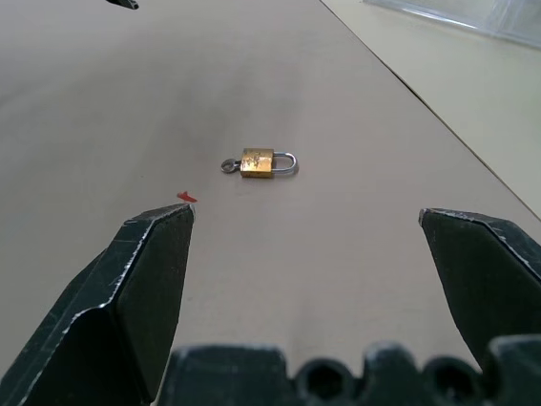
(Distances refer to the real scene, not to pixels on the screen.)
Q: Point (x=523, y=10) is how far from point (x=403, y=92)? Tell me briefly.
A: The distance from point (x=403, y=92) to point (x=523, y=10) is 160 millimeters.
Q: Is the separation between point (x=132, y=249) and the camera under 50 millimeters?
A: No.
Q: Distance of point (x=413, y=83) from the lens? Use a full sentence.
A: From the viewpoint of this photo, point (x=413, y=83) is 338 millimeters away.
Q: quick q: point (x=247, y=74) farther from cam than point (x=127, y=272)?
A: Yes.
Q: distance camera point (x=467, y=193)
Tell me briefly.
A: The picture puts point (x=467, y=193) at a depth of 262 millimeters.
Q: Point (x=127, y=272) from point (x=413, y=83), distance? Tell me briefly.
A: As the crow flies, point (x=127, y=272) to point (x=413, y=83) is 337 millimeters.
Q: Compute the norm of the vector from point (x=467, y=193) to point (x=247, y=74). Tell me briefly.
A: The Euclidean distance from point (x=467, y=193) to point (x=247, y=74) measures 212 millimeters.
Q: What distance is point (x=403, y=92) from the camera at? Use a full sentence.
A: From where the picture was taken, point (x=403, y=92) is about 334 millimeters away.
